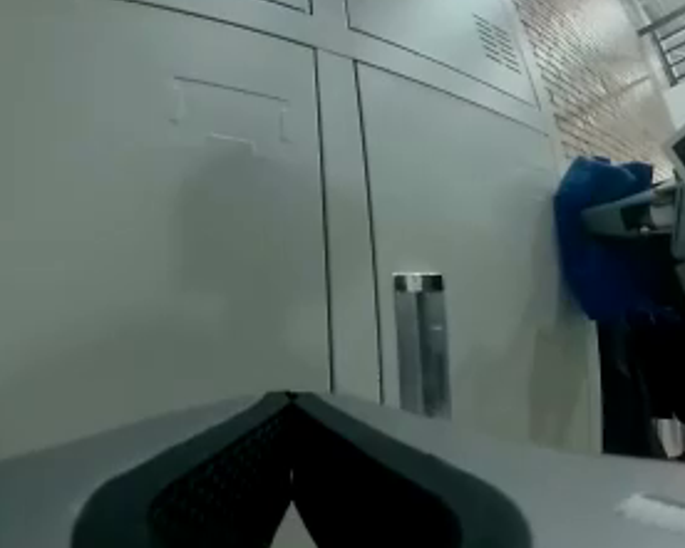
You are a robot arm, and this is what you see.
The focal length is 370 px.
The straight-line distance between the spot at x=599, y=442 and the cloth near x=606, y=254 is 19.8 centimetres.
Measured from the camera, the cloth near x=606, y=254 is 31.6 centimetres away.
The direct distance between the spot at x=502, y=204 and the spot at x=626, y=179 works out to 12.0 centimetres.
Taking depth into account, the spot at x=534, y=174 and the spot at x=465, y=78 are 11.5 centimetres apart.
